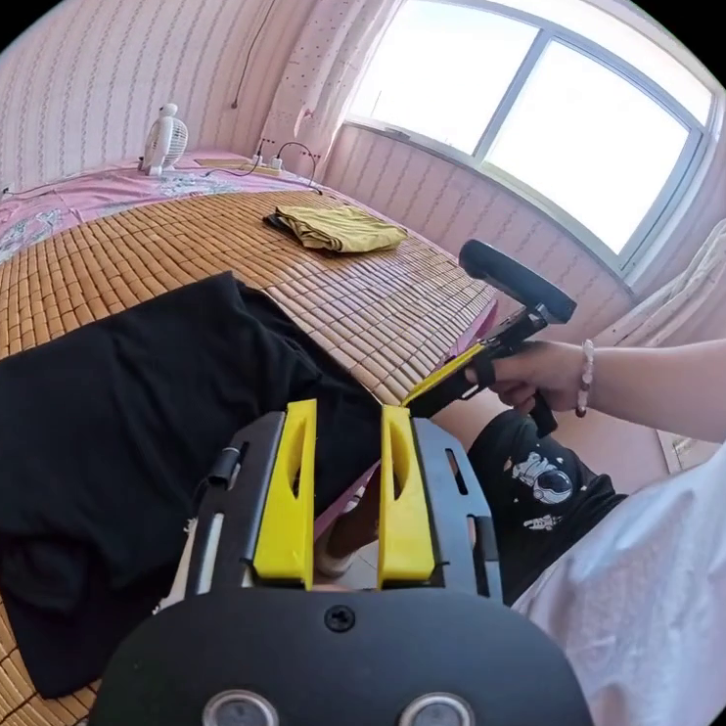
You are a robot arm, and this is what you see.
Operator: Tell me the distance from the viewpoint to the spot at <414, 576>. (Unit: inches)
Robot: Its depth is about 2.1in.
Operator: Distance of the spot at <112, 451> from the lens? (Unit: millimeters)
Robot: Somewhere near 184mm.
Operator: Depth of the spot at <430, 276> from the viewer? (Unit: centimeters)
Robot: Depth: 75.7cm.
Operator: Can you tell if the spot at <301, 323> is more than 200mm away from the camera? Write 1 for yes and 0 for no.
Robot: 1
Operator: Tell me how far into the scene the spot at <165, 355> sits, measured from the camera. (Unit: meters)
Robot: Estimated at 0.279m.
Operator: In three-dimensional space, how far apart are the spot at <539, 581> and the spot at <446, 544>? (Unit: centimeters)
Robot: About 22.8cm, straight-line.
